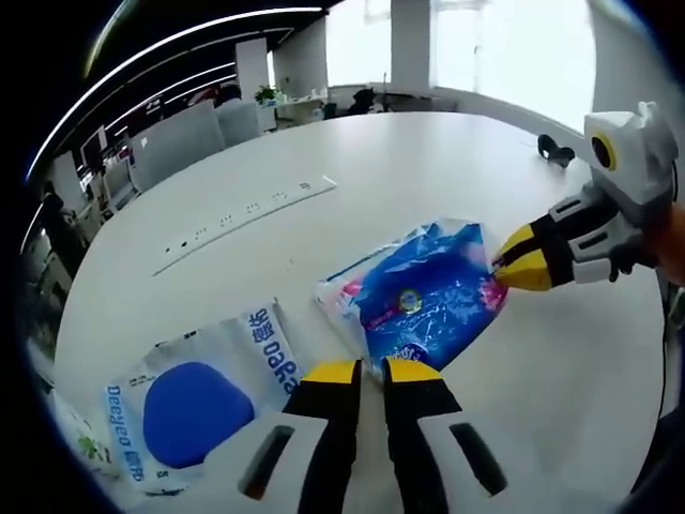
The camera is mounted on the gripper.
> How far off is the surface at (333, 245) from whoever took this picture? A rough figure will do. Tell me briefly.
Roughly 22 cm from the viewpoint.
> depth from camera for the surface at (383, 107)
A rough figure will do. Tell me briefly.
214 cm from the camera.
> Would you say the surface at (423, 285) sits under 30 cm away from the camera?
yep
